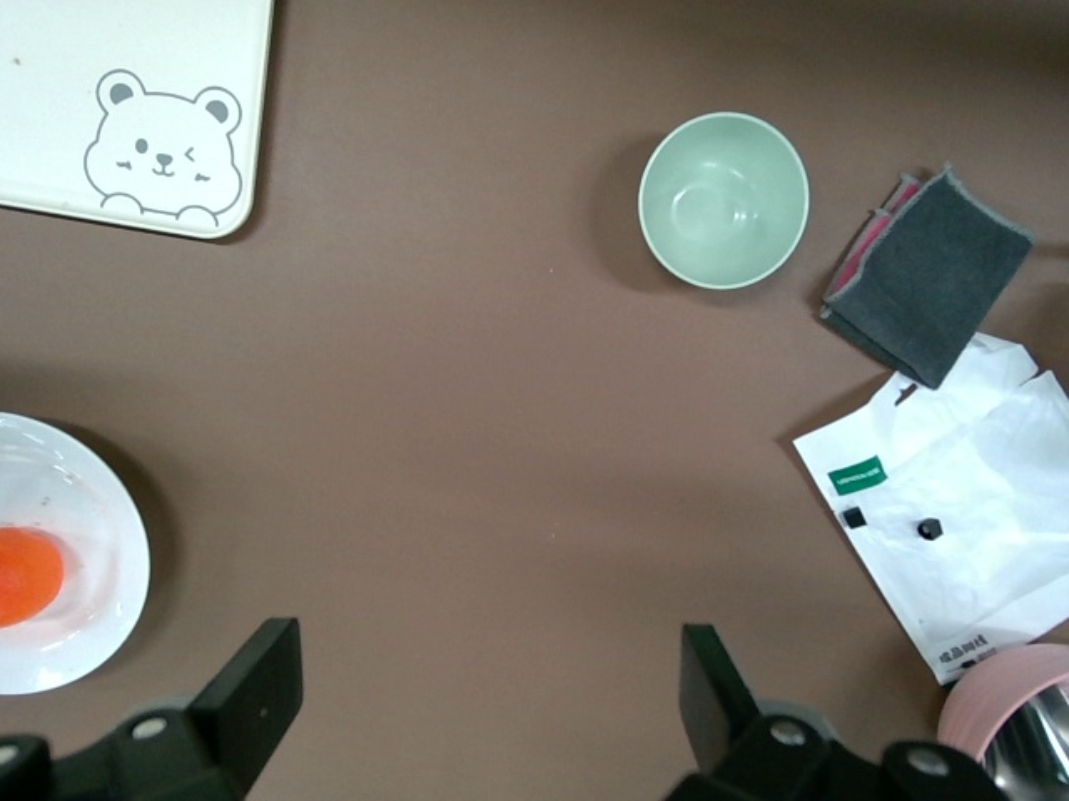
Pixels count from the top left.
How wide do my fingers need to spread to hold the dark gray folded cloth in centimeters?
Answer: 11.7 cm
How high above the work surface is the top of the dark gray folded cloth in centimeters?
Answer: 2.5 cm
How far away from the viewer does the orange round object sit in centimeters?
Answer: 48.1 cm
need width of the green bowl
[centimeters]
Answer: 11.8 cm
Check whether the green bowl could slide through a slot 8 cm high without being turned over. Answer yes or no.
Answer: yes
